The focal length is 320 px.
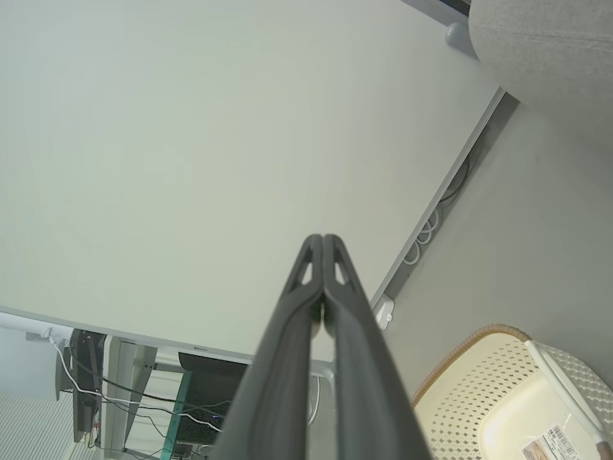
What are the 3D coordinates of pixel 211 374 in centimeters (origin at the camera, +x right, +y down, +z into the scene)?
(-57.0, 86.4, 188.6)

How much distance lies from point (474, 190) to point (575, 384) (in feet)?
1.66

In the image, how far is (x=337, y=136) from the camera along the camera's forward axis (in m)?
0.64

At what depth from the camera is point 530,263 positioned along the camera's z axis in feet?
1.74

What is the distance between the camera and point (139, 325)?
2.826 feet

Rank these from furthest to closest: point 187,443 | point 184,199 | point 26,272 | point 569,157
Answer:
1. point 187,443
2. point 26,272
3. point 184,199
4. point 569,157

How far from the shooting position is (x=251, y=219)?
0.72 meters

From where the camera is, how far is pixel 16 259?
736mm

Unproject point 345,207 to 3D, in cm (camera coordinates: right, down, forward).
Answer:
(9.1, -5.1, 72.6)

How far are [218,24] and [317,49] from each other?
0.17 meters

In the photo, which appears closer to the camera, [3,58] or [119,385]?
[3,58]

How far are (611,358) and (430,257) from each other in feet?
1.48

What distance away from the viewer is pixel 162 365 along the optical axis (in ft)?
6.18

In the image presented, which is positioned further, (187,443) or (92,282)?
(187,443)

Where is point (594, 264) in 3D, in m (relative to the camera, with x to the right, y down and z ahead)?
(0.430, 0.053, 0.429)

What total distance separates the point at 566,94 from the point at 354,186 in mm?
474

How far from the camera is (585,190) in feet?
1.54

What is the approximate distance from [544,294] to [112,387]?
130.8 centimetres

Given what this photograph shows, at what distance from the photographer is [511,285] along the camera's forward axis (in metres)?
0.55

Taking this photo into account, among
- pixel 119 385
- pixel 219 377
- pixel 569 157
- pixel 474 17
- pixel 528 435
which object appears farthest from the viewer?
pixel 219 377

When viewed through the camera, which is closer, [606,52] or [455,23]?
[606,52]

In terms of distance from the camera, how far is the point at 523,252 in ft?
1.80

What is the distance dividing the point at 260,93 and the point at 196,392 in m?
1.84
